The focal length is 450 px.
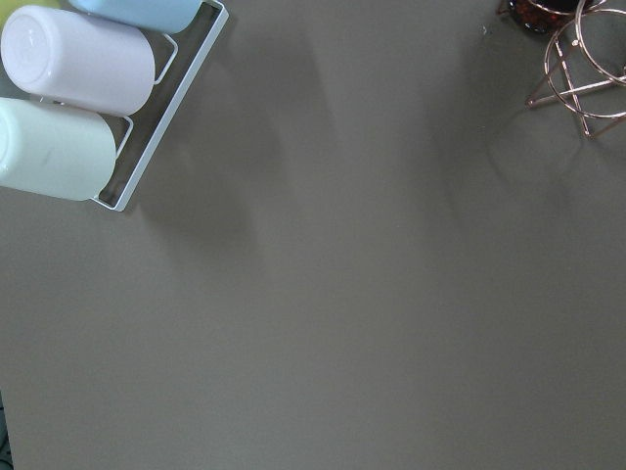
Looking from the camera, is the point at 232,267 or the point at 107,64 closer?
the point at 107,64

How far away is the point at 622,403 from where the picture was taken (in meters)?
0.376

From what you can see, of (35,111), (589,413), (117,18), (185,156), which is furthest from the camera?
(185,156)

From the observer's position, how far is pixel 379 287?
0.413 m

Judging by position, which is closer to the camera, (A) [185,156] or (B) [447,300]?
(B) [447,300]

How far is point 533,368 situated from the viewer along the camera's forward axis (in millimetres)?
389

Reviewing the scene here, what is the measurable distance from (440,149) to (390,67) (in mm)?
92

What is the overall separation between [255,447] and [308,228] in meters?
0.207

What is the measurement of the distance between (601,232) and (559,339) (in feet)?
0.322

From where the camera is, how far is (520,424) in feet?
1.268

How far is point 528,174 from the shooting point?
40.2 centimetres

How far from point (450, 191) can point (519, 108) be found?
0.318 ft

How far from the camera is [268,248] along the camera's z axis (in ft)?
1.413

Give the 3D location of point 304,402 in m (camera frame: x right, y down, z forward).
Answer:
(-0.008, 0.150, 0.414)

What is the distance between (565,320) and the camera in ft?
1.273

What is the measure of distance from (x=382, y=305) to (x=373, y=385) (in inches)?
2.79

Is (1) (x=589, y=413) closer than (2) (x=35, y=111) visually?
No

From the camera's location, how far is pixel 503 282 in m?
0.398

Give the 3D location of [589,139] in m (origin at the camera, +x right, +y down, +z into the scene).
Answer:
(0.242, -0.086, 0.397)

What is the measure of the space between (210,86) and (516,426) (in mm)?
420

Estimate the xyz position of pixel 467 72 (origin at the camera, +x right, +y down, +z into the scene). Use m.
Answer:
(0.141, -0.151, 0.417)

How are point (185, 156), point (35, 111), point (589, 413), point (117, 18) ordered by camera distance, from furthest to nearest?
1. point (185, 156)
2. point (589, 413)
3. point (117, 18)
4. point (35, 111)

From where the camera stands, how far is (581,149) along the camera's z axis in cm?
39.8
